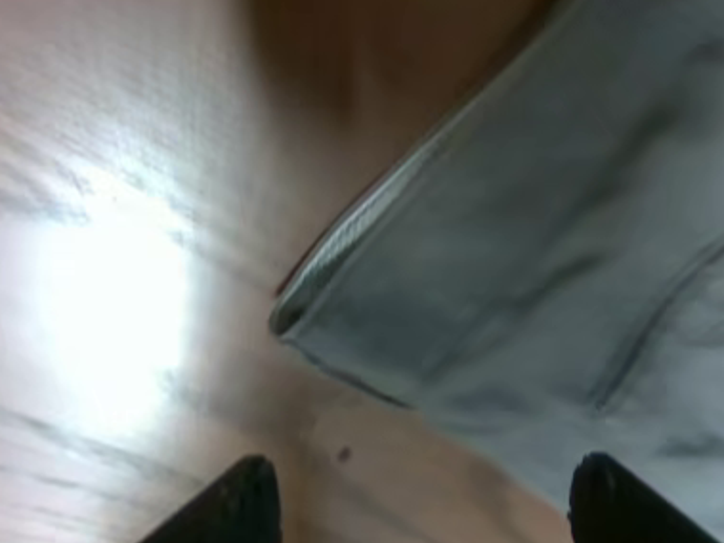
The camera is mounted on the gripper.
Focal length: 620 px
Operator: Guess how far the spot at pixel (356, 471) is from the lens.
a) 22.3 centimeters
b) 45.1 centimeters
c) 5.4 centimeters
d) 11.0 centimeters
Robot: a)
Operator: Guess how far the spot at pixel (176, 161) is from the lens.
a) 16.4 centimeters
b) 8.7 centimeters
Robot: a)
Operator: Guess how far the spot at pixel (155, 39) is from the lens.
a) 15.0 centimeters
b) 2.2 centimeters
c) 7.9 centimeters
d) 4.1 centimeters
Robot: a)
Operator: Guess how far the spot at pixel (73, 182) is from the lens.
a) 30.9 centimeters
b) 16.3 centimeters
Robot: b)
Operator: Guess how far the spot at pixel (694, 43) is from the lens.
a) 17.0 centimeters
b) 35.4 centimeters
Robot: a)
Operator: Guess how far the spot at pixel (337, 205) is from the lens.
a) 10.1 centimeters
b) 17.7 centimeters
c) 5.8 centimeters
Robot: b)
